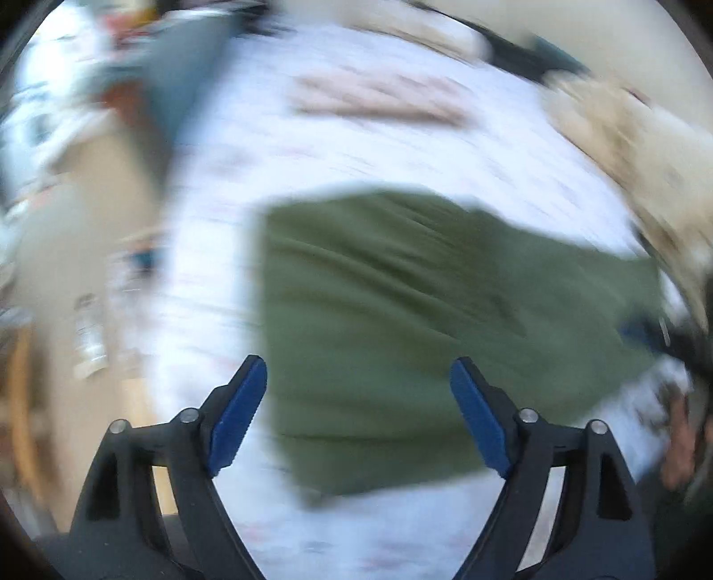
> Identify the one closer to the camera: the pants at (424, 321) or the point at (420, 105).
The pants at (424, 321), by the look of it.
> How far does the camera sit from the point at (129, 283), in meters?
Around 0.581 meters.
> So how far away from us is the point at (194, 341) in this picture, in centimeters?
Its depth is about 23.2 centimeters.
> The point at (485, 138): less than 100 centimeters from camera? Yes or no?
Yes
